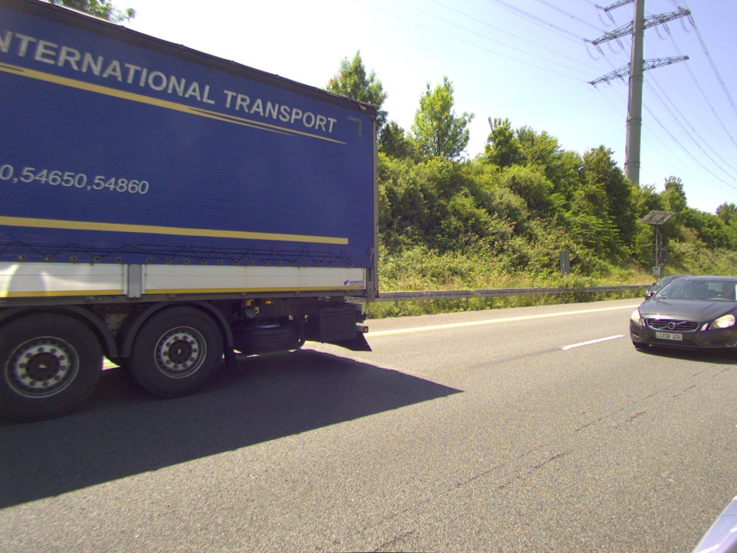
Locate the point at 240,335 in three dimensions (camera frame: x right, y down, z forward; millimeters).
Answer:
(-1707, 762, 6207)

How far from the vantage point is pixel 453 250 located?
24.8 m

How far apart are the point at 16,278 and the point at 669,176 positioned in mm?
87373

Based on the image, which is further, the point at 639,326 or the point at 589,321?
the point at 589,321

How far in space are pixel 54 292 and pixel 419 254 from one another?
703 inches

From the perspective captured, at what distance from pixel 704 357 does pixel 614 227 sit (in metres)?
37.2

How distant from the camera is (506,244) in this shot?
86.0 ft

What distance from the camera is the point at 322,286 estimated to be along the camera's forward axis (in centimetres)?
657

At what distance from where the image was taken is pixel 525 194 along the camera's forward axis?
34.6 meters

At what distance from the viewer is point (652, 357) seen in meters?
7.91

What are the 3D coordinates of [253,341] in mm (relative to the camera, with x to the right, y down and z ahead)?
(-1613, 877, 6481)

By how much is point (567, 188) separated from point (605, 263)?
9.45m

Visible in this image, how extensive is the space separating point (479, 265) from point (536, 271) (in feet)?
14.3

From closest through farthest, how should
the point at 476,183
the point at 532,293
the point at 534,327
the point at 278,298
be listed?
the point at 278,298, the point at 534,327, the point at 532,293, the point at 476,183

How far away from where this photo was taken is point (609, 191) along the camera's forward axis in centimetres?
4439

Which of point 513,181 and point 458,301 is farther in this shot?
point 513,181

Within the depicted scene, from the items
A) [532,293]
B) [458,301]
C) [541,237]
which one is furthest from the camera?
[541,237]

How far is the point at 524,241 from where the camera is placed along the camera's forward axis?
1068 inches

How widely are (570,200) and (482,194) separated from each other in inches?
464

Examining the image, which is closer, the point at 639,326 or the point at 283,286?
the point at 283,286

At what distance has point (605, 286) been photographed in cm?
2696

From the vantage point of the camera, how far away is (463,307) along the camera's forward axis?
58.3ft

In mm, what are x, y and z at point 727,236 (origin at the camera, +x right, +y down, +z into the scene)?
(58662, -6349, 72835)
